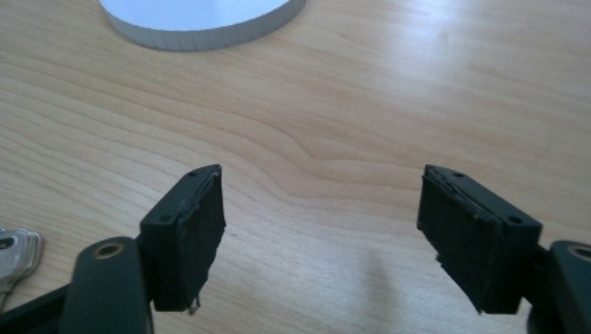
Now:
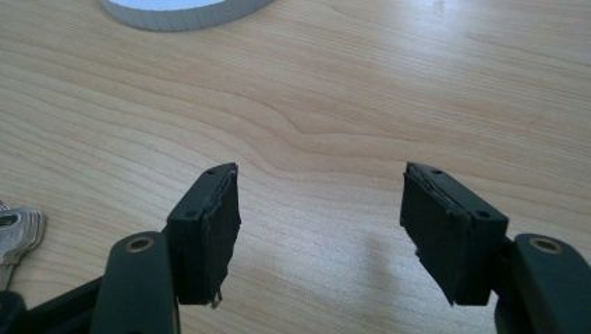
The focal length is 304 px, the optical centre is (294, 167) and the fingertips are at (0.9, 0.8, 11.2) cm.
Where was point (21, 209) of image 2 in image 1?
[17, 231]
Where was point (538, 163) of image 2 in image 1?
[549, 195]
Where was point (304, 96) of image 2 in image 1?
[315, 121]
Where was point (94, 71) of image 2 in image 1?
[100, 88]
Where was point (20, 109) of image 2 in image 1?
[20, 124]
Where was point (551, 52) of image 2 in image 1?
[553, 86]
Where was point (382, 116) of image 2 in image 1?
[393, 143]
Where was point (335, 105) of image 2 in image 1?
[346, 131]
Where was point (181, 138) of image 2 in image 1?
[190, 160]
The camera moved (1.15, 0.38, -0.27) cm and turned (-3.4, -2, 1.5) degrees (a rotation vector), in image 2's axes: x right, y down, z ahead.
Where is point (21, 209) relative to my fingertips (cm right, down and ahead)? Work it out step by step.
In image 1: (17, 231)
Lens distortion: small
Without the rotation = (17, 231) rotated by (3.4, 2, -1.5) degrees = (40, 218)
Shift in x = 40 - 21 = 19 px
Pixels from centre = 40 - 294 = -254 px
Depth = (focal length * move right - pixels from centre * move ahead) / shift = (304 * 1.15 - (-254) * (-0.27)) / 19 = (349.6 - 68.58) / 19 = 281.02 / 19 = 14.8 cm
Right of the camera: about -13.5 cm
Down from the camera: about 2.0 cm
From the fingertips = (right, down, depth) - fingertips = (-13.5, 2.0, 14.8) - (0.9, 0.8, 11.2) = (-14.4, 1.2, 3.6) cm
Would the fingertips close on that exact spot? no
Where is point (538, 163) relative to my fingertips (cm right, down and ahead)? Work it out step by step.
In image 1: (549, 195)
Lens distortion: small
Without the rotation = (549, 195) rotated by (3.4, 2, -1.5) degrees = (567, 170)
Shift in x = 567 - 538 = 29 px
Pixels from centre = 567 - 294 = 273 px
Depth = (focal length * move right - pixels from centre * move ahead) / shift = (304 * 1.15 - 273 * (-0.27)) / 29 = (349.6 - (-73.71)) / 29 = 423.31 / 29 = 14.6 cm
Right of the camera: about 11.9 cm
Down from the camera: about -0.2 cm
From the fingertips = (right, down, depth) - fingertips = (11.9, -0.2, 14.6) - (0.9, 0.8, 11.2) = (11.0, -1.0, 3.4) cm
Would the fingertips close on that exact spot? no
